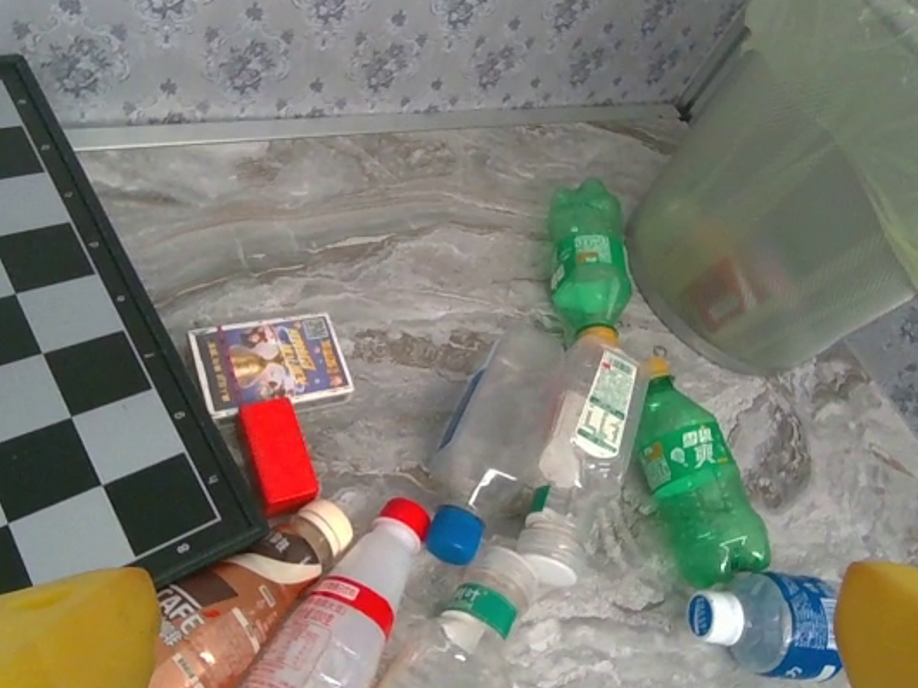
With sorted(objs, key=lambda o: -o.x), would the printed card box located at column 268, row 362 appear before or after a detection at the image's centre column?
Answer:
After
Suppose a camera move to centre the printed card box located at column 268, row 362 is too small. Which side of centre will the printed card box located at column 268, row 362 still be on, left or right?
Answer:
Left
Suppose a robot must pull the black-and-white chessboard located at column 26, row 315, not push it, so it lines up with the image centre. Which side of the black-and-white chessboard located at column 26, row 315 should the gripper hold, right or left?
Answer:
Right
